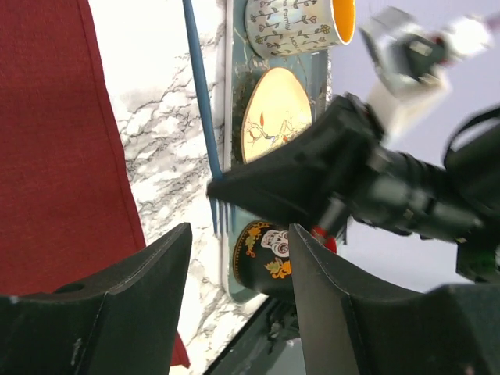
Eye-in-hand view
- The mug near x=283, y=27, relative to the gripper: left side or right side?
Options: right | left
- right
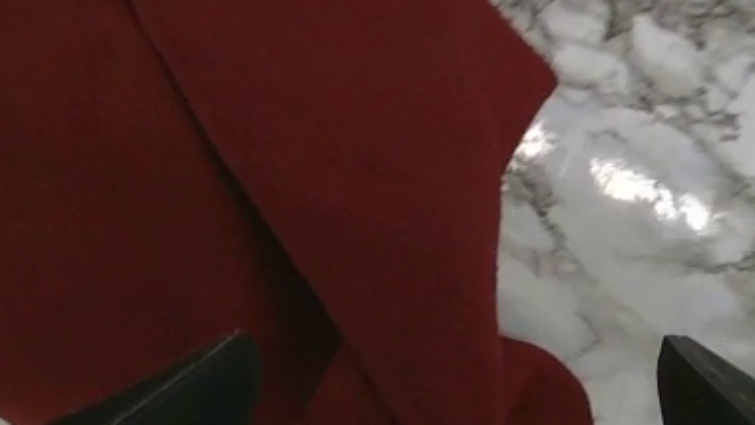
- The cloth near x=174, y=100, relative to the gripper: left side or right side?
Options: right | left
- left
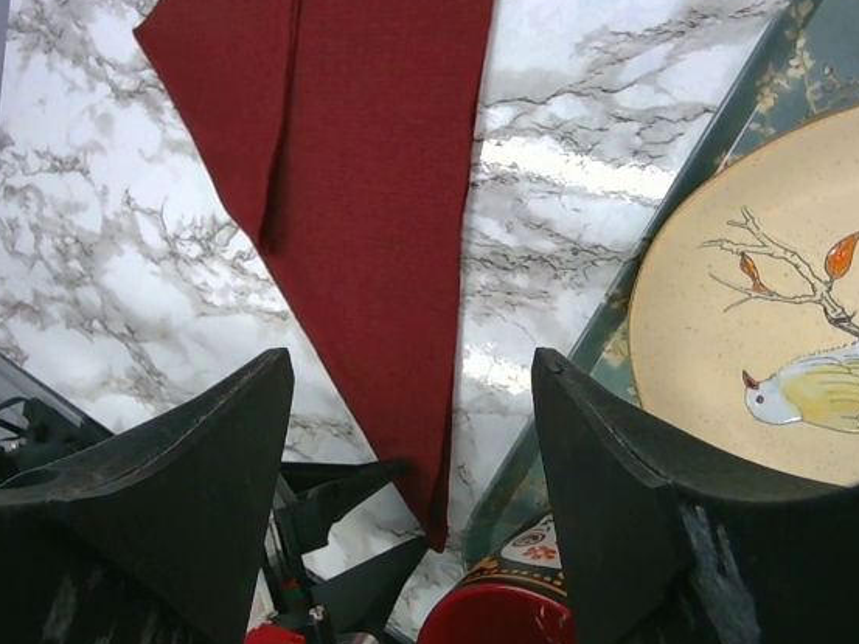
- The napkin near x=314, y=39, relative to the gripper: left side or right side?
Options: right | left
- left
